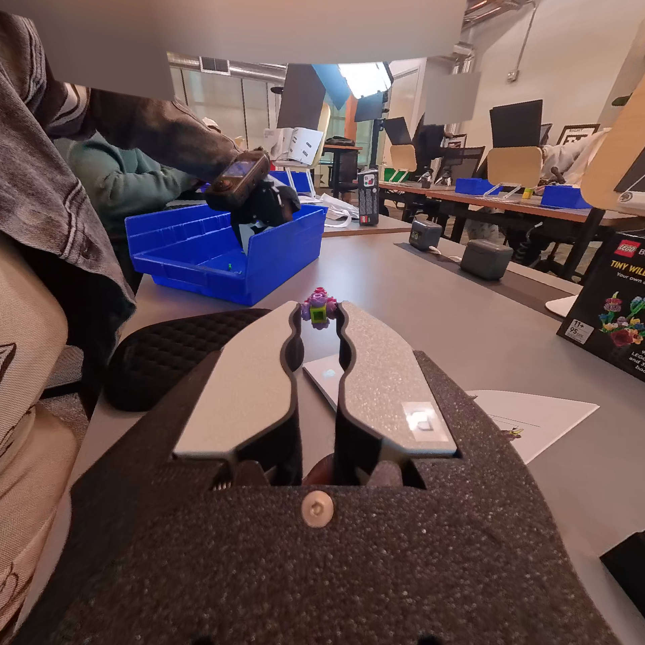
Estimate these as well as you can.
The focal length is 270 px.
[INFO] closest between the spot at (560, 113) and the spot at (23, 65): the spot at (23, 65)
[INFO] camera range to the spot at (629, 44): 3.01 metres
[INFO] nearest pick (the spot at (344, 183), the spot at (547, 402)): the spot at (547, 402)
